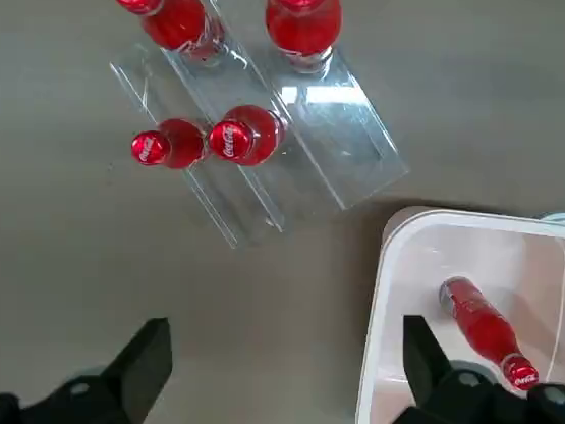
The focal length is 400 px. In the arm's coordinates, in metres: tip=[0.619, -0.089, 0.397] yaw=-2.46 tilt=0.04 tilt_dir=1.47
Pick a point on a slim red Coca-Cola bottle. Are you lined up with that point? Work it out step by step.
Slim red Coca-Cola bottle: at (173, 15)
Going straight down, the gripper lands at: (314, 181)
Gap right in the picture ≈ -0.099 m
Gap up in the picture ≈ 0.156 m
Picture right, in the arm's axes = (cos(yaw), sin(yaw)) = (cos(-2.46), sin(-2.46)) = (-0.777, -0.630)
Picture up, in the arm's axes = (-sin(yaw), cos(yaw)) = (0.630, -0.777)
Move = gap right × picture right + gap up × picture up = -0.099 × (-0.777, -0.630) + 0.156 × (0.630, -0.777) = (0.175, -0.059) m
Goal = tip + move = (0.619, -0.089) + (0.175, -0.059) = (0.794, -0.148) m
Length of the move = √(0.175² + (-0.059)²) = 0.185 m
Lined up (within 0.02 m)? 0.185 ≥ 0.02, so no
